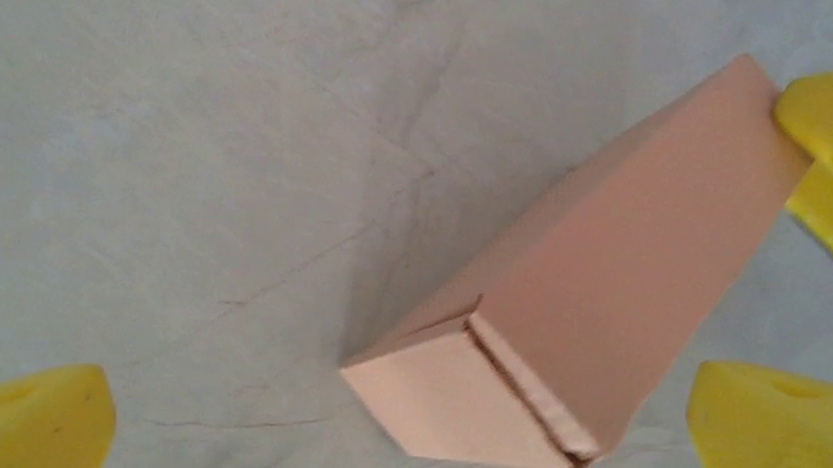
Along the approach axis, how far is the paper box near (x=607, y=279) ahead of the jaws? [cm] 4 cm
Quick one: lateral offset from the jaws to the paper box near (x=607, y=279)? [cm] 5 cm to the right
